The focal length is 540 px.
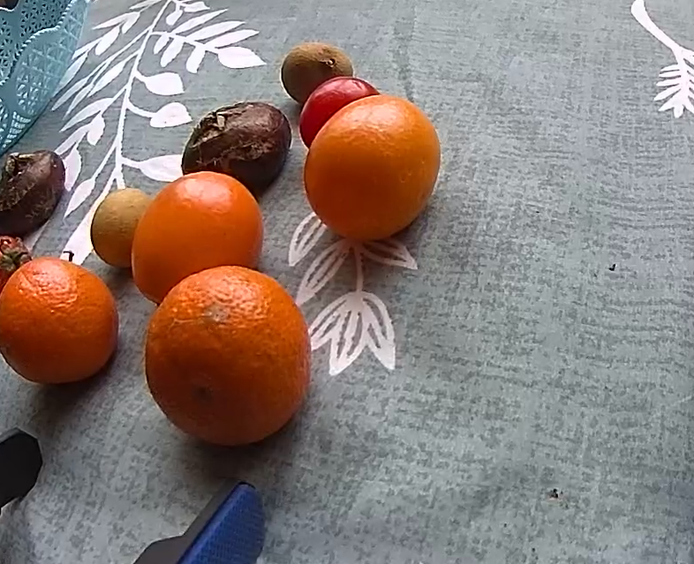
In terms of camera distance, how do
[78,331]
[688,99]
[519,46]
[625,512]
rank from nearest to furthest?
[625,512] < [78,331] < [688,99] < [519,46]

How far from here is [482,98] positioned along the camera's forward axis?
196mm

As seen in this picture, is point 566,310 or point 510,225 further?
point 510,225

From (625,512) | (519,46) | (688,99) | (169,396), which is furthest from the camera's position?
(519,46)

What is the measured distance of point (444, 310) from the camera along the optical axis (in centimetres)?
13.8

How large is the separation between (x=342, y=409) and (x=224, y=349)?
0.034 metres

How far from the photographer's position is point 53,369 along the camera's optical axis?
13.8 cm

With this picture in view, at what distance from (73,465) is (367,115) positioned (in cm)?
12.6

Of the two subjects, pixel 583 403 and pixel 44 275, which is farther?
pixel 44 275

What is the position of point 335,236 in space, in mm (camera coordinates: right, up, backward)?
(-4, 14, -166)

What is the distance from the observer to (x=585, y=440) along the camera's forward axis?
0.349ft

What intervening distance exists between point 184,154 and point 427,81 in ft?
0.328

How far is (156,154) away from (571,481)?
205 millimetres

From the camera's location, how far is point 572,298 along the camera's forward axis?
130 millimetres

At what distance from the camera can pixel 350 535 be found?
0.107 m

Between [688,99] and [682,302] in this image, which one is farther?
[688,99]

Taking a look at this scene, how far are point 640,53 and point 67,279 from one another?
0.760 ft

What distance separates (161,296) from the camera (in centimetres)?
14.4

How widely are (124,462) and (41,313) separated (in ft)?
0.150

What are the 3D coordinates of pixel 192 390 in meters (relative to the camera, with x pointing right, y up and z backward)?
(-0.034, -0.022, -0.112)

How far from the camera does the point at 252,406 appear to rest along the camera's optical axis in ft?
0.369

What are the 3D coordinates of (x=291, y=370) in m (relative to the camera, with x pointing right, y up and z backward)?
(-0.012, -0.019, -0.116)

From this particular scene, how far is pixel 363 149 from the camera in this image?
0.141 metres
